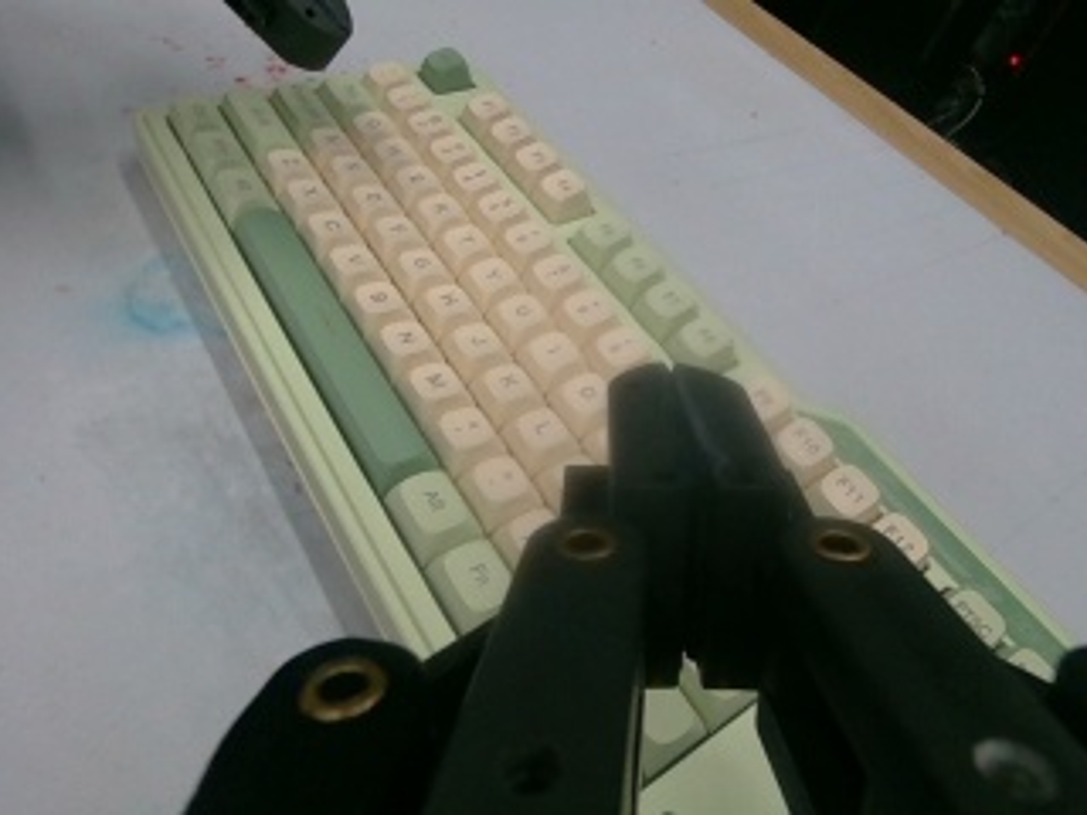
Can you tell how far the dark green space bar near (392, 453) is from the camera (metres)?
0.196 m.
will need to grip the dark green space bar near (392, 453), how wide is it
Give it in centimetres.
1.7 cm.
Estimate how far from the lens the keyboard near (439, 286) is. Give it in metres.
0.237 m.
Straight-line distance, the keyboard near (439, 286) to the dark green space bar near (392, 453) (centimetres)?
6.6 cm.
